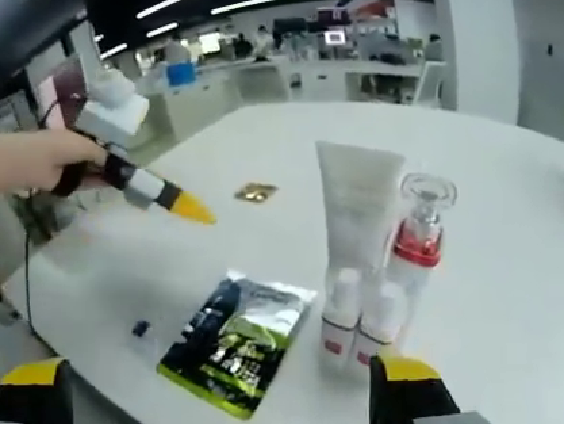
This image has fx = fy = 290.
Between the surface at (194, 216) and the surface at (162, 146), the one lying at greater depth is the surface at (162, 146).
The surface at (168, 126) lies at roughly 3228 millimeters from the camera.
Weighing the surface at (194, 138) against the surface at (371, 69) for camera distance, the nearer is the surface at (194, 138).
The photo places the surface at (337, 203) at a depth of 202 millimeters.
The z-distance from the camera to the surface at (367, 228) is 196 millimeters.
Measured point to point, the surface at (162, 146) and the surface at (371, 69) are 2563 millimeters apart.
